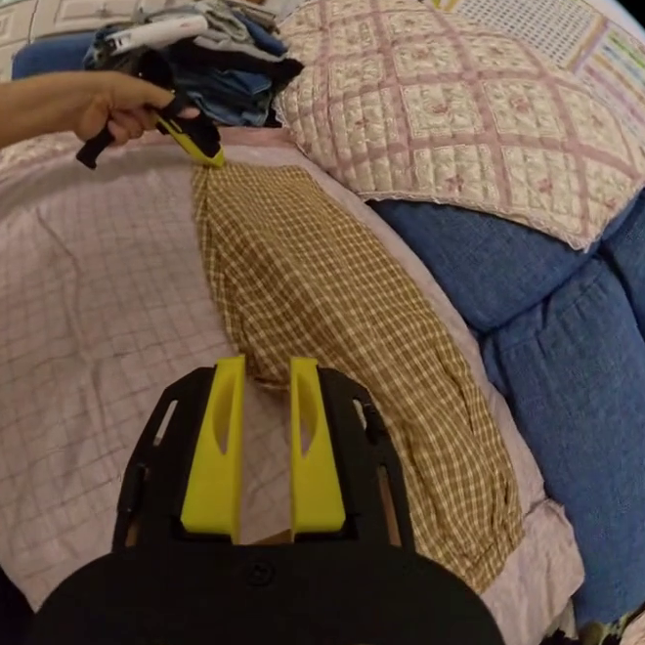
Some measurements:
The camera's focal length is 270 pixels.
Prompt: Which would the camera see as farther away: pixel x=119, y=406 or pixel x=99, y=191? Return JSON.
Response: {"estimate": "pixel x=99, y=191"}

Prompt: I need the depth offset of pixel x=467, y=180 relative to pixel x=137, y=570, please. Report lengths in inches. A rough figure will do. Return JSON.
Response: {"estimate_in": 14}

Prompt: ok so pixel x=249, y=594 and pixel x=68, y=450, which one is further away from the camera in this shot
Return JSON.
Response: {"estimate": "pixel x=68, y=450"}

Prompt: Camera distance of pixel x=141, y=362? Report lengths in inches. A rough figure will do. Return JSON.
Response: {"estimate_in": 7}

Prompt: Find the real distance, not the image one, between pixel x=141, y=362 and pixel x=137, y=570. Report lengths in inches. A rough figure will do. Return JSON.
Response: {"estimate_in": 7}

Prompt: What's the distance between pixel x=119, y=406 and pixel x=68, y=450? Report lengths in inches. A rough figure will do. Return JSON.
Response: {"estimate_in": 2}

